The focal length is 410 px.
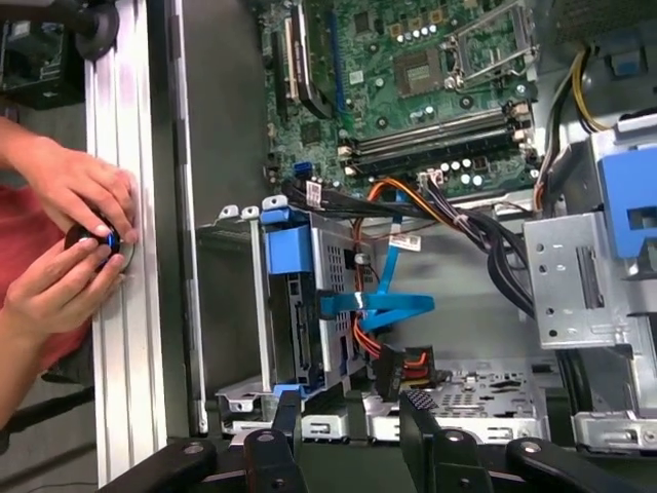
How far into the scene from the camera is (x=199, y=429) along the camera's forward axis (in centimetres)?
25.1

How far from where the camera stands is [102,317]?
0.522 metres

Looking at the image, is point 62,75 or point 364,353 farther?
point 62,75

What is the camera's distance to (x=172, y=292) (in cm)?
25.8

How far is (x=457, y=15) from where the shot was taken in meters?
0.358

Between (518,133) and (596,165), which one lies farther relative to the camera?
(518,133)

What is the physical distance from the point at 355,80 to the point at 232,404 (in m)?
0.307

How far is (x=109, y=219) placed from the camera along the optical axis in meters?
0.483

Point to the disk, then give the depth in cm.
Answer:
(287, 253), 24.8 cm

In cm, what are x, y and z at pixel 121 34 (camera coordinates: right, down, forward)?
(-27.7, -29.4, 54.7)

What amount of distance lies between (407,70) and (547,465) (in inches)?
13.75

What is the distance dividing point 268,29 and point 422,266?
0.300 metres

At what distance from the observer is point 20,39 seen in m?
1.747

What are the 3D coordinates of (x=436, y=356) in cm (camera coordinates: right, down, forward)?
(9.9, 9.4, 36.3)

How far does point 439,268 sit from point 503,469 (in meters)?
0.269

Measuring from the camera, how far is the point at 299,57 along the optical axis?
0.336 meters

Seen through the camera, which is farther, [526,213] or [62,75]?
[62,75]

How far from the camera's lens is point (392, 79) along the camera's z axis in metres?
0.377
